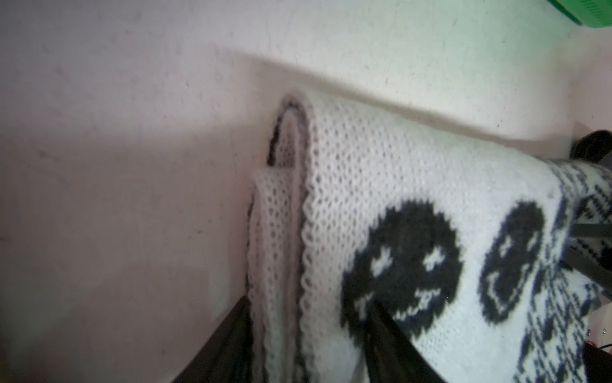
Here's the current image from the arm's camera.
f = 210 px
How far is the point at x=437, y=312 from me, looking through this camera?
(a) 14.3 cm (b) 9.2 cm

(b) 9.2 cm

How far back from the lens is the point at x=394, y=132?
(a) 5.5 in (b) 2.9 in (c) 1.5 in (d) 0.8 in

(b) 2.9 in

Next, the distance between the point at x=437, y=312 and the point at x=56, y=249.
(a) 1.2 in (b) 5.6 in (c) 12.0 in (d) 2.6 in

(b) 5.6 in

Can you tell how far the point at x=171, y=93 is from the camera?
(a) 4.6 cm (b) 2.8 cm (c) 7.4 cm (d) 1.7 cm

(c) 7.4 cm

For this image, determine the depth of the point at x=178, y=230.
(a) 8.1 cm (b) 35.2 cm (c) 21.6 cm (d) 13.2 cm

(a) 8.1 cm

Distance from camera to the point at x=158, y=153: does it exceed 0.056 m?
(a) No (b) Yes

(b) Yes

